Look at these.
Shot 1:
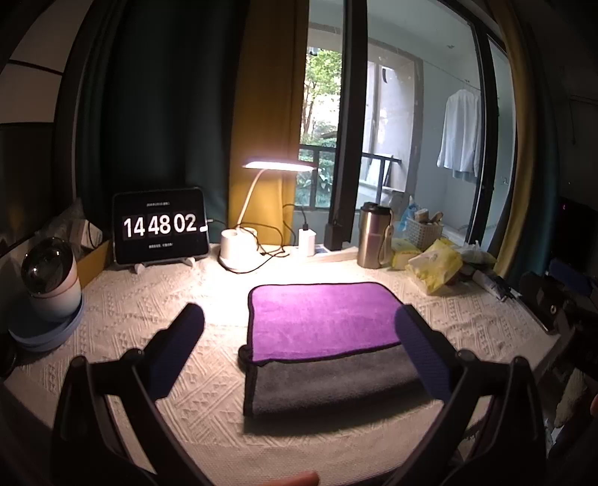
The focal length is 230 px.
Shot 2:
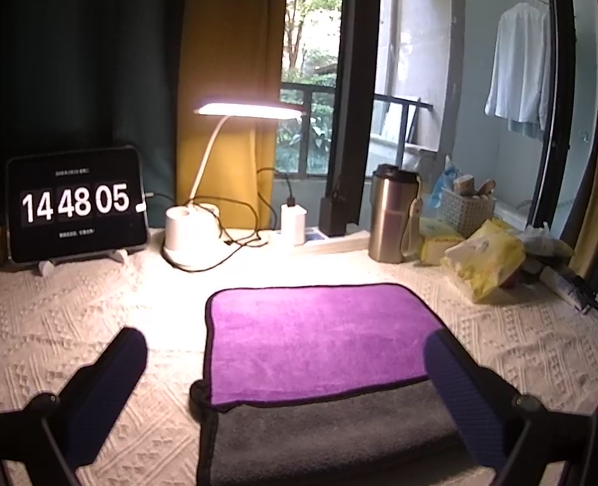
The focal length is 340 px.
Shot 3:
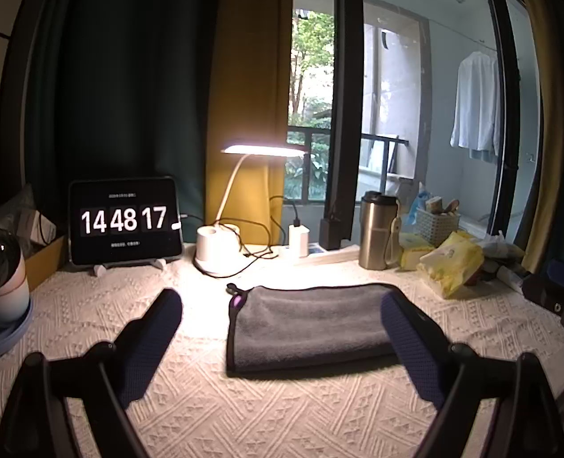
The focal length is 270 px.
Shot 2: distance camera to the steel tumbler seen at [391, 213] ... 549 millimetres
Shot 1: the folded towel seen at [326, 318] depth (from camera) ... 383 millimetres
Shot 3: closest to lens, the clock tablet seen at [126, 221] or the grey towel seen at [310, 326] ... The grey towel
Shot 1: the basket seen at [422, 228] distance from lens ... 612 millimetres
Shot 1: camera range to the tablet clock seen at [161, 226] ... 494 millimetres
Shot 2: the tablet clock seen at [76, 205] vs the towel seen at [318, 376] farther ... The tablet clock
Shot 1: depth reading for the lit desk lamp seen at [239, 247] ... 548 millimetres
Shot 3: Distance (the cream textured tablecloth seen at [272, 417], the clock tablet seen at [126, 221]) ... 466 millimetres
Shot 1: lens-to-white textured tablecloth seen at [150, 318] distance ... 316 millimetres
